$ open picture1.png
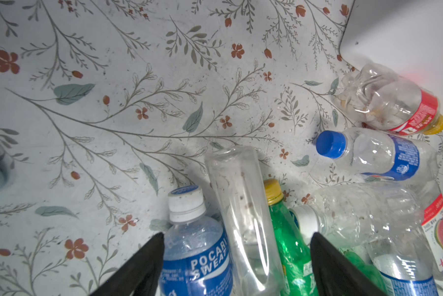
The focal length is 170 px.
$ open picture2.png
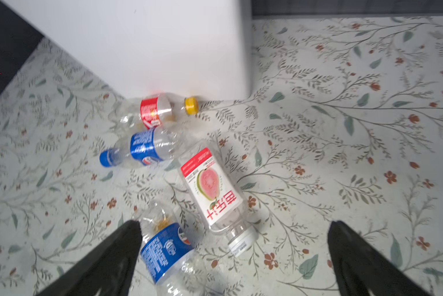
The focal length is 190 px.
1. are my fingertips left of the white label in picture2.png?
no
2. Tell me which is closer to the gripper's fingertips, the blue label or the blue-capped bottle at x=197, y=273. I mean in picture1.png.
blue-capped bottle
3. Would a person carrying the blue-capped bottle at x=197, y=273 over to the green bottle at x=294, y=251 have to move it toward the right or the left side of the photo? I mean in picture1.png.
right
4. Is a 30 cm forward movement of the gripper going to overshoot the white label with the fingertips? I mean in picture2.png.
yes
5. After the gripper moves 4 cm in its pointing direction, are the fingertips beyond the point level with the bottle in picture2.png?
no
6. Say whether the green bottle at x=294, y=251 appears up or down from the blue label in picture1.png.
down
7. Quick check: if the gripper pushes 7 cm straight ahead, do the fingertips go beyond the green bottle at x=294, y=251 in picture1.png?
yes
